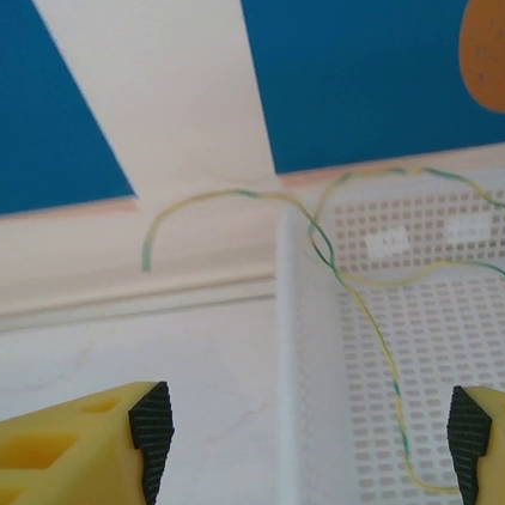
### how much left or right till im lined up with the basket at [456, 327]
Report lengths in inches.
right by 5.3 inches

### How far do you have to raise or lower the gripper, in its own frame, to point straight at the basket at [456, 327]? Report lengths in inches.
down by 7.6 inches

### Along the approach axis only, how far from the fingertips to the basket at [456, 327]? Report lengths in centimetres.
28.0 centimetres

